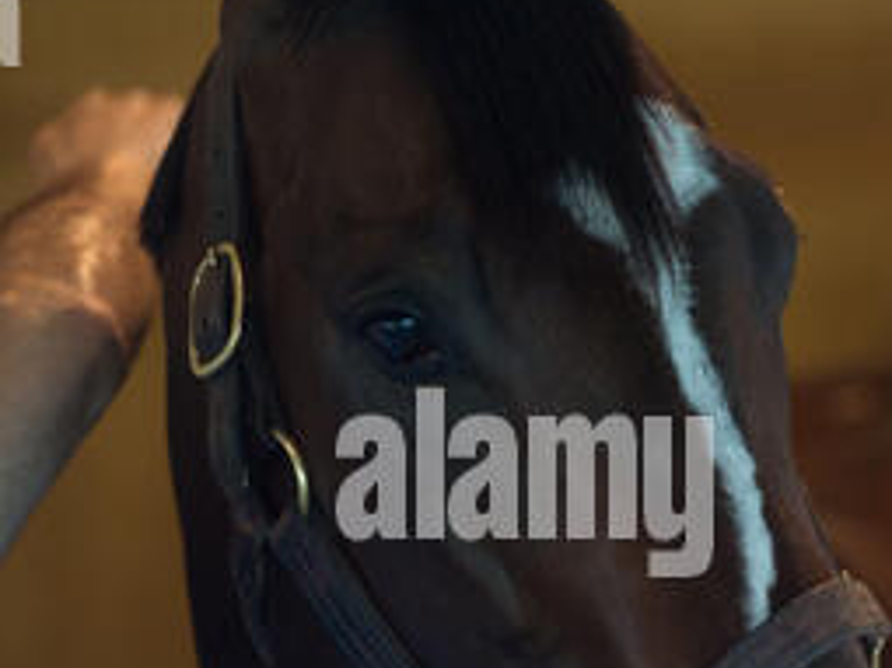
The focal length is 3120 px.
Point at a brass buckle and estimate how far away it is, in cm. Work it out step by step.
Pixel: (236, 309)
Opposite edges: (204, 379), (225, 246)
Size in pixels = sqrt((225 - 204)**2 + (379 - 246)**2) = 135 px
Actual size ~ 6.3 cm
Depth = focal length * actual size / size in pixels = 3120 * 6.3 / 135 = 145.6 cm
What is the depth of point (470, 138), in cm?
134.3
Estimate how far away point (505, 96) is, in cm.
134.9
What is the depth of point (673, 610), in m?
1.281
